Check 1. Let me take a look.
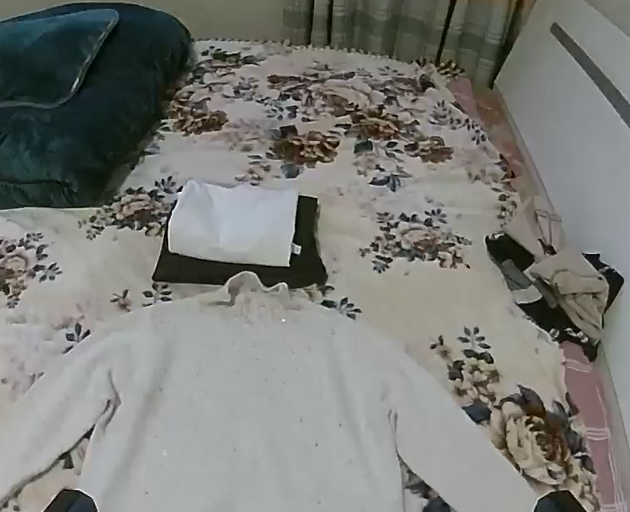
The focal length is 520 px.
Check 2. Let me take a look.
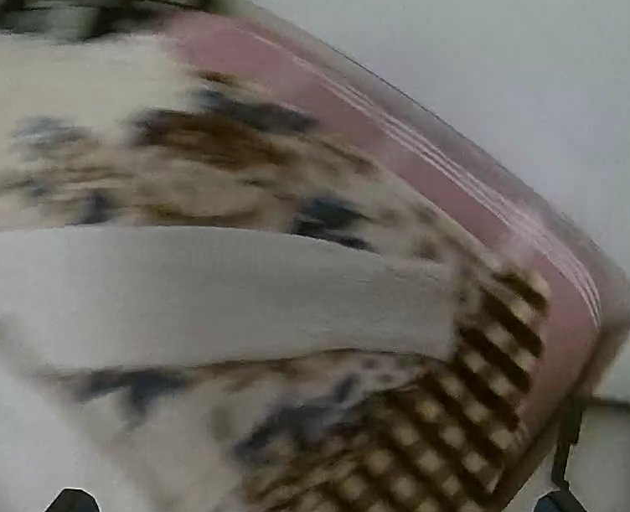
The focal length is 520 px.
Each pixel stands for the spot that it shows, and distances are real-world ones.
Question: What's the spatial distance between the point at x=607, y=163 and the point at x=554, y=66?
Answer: About 10 centimeters, straight-line.

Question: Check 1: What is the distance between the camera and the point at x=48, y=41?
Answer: Roughly 113 centimeters from the viewpoint.

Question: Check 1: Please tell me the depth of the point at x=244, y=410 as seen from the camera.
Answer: That's 74 centimeters.

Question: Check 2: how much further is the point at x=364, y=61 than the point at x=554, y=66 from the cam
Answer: By about 16 centimeters.

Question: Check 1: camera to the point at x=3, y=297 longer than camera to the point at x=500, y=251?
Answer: No

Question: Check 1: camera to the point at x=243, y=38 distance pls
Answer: The depth is 186 centimeters.

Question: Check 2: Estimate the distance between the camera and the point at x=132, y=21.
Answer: Close to 55 centimeters.

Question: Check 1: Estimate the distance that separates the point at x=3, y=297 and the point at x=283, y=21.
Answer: Around 143 centimeters, point to point.

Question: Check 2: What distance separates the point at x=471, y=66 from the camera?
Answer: It's roughly 45 centimeters from the lens.

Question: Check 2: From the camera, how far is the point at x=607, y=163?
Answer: Around 40 centimeters.

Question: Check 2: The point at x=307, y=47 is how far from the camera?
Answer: Approximately 56 centimeters.

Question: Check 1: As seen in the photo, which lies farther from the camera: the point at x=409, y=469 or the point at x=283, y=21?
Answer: The point at x=283, y=21 is the more distant one.

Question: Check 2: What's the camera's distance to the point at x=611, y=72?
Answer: 34 centimeters.

